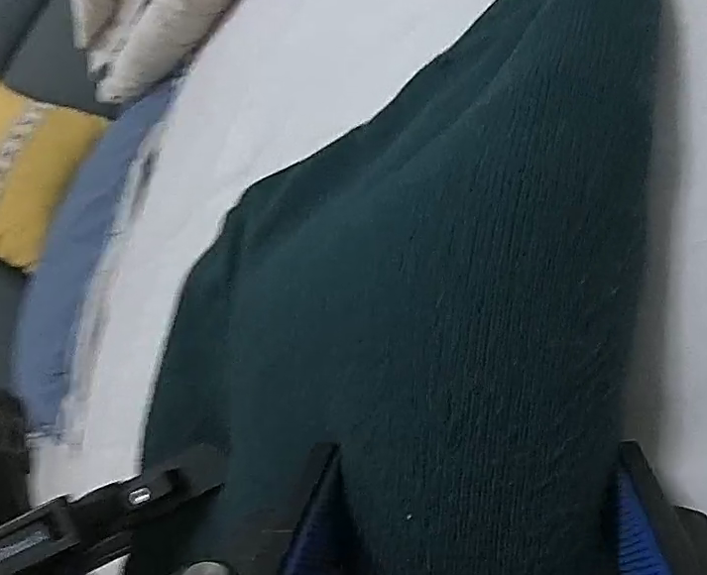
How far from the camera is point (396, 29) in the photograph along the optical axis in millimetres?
338

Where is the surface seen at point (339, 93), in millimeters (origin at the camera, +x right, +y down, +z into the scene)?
(-12, -120, 370)

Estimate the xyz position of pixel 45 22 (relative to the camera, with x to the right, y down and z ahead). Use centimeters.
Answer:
(-102.4, -83.6, 167.1)

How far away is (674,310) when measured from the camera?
122mm

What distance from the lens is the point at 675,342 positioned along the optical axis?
0.12 m

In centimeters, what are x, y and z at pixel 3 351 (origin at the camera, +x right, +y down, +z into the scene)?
(-89.1, 14.2, 136.5)

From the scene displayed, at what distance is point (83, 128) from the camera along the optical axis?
1.51 metres

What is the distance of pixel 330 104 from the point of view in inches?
14.85

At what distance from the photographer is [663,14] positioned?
158 mm

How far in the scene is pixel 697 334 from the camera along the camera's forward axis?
0.12m

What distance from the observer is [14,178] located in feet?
4.48

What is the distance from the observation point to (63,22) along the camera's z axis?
1.70 m
